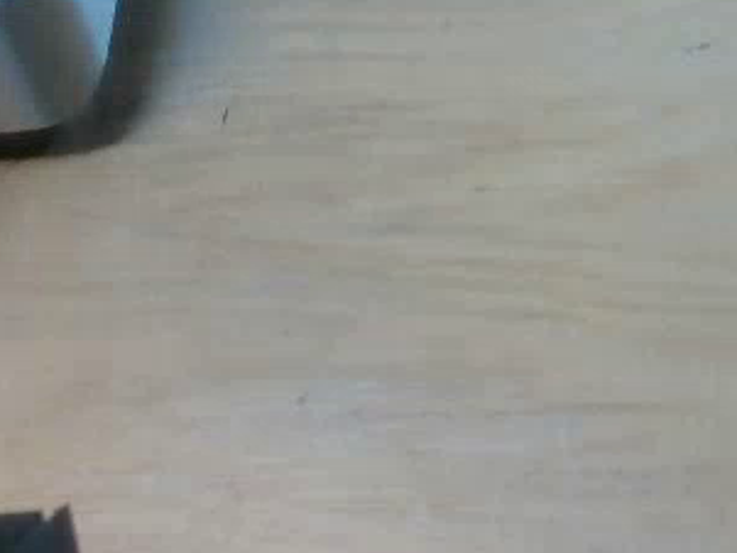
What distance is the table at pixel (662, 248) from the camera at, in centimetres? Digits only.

32.2

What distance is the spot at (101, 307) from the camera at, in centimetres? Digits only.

34.4

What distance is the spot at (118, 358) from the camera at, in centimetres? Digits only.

33.5

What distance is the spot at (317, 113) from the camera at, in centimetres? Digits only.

36.1

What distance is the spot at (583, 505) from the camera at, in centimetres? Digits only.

29.5

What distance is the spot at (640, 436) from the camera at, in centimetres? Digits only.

30.1

